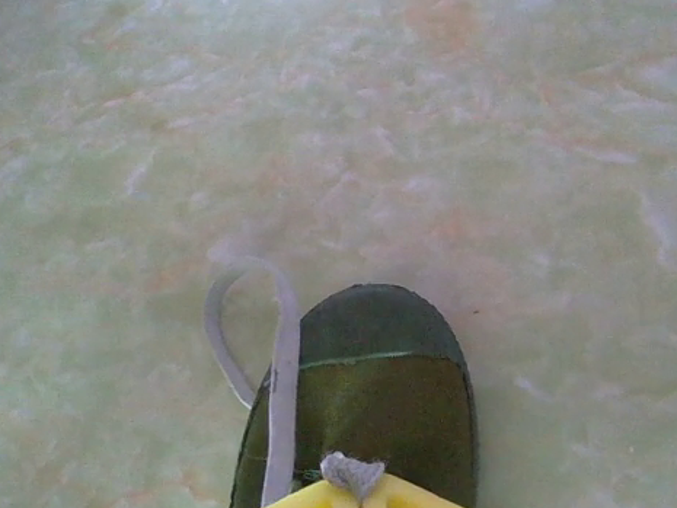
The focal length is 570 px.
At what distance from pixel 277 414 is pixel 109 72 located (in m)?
0.34

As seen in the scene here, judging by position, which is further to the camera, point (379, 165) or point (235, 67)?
point (235, 67)

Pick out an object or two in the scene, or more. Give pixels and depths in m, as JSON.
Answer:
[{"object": "sneaker", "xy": [382, 385], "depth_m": 0.229}]

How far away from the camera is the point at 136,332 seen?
1.066 feet

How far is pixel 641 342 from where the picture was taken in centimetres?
24.5

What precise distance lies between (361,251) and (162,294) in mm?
121

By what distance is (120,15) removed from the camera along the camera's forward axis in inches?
19.08

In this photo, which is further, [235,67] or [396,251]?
[235,67]

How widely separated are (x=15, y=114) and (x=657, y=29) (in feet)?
1.51

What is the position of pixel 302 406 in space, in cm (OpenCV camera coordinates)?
(-1.5, 6.5, 23.7)

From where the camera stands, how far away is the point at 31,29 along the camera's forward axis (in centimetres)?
51.5

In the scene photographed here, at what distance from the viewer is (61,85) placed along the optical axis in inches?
18.14

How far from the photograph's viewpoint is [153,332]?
0.32 m

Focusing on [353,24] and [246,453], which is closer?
[246,453]

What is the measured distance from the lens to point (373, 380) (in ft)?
0.76

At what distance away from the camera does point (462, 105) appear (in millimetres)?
336

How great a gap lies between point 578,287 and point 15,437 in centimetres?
31.2

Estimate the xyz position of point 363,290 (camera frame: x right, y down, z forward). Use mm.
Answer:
(11, 17, 255)
